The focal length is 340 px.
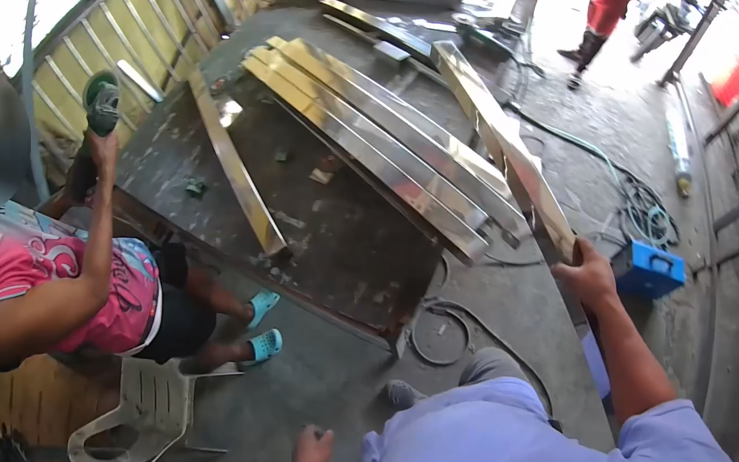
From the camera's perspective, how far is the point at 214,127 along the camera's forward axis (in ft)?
2.967

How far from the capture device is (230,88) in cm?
109.0

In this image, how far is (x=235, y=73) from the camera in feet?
3.663

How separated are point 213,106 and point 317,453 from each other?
1026 mm

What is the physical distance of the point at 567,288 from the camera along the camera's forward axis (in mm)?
471

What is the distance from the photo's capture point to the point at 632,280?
3.865 feet

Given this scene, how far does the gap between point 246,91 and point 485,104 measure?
830 mm

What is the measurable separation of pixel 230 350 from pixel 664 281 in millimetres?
2027

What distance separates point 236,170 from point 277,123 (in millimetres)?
196

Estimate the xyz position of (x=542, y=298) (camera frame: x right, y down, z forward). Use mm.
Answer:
(761, 297, 1317)

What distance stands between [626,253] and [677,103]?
6.416 feet

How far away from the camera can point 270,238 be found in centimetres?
75.4

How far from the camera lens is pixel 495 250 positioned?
4.716 feet

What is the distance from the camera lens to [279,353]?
1391 mm

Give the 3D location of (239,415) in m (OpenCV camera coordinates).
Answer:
(-0.620, 0.819, 1.267)

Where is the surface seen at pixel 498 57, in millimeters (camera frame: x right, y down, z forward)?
(425, -612, 984)

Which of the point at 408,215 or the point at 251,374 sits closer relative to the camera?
the point at 408,215

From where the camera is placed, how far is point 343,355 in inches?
53.20

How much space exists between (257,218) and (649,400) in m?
0.839
